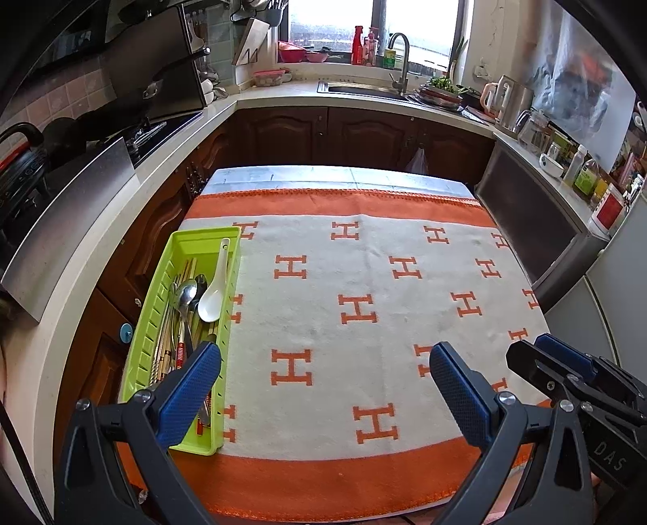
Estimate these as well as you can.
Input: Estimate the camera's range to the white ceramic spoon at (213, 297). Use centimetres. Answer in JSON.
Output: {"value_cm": 29.9}
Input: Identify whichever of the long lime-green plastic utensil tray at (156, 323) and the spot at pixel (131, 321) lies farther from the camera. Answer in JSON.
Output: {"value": "spot at pixel (131, 321)"}
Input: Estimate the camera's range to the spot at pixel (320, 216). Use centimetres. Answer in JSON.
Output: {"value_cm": 43.5}
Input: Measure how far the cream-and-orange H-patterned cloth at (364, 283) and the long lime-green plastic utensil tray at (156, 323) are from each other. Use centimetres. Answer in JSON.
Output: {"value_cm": 29.4}
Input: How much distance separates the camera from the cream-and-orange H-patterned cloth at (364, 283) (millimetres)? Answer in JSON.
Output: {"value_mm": 348}
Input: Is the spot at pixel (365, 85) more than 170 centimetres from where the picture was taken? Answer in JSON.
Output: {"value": false}
